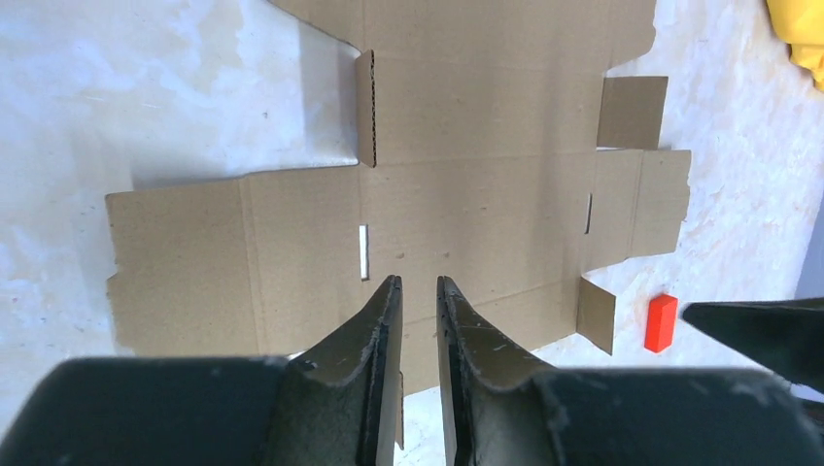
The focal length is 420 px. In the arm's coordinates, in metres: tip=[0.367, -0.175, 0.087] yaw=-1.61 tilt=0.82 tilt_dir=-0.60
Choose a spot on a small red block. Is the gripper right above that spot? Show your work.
Small red block: pixel (665, 303)
Spot straight below the gripper: (347, 245)
Error right in the image ≈ 0.302 m
Error up in the image ≈ -0.090 m
Image right, in the arm's axes = (cos(yaw), sin(yaw)) = (cos(-1.61), sin(-1.61)) = (-0.039, -0.999)
Image up, in the arm's axes = (-sin(yaw), cos(yaw)) = (0.999, -0.039)
Move = error right × image right + error up × image up = 0.302 × (-0.039, -0.999) + (-0.090) × (0.999, -0.039) = (-0.102, -0.298) m
New position = tip + move = (0.367, -0.175) + (-0.102, -0.298) = (0.265, -0.473) m
Distance to move = √((-0.102)² + (-0.298)²) = 0.315 m
Lined up (within 0.02 m)? 0.315 ≥ 0.02, so no
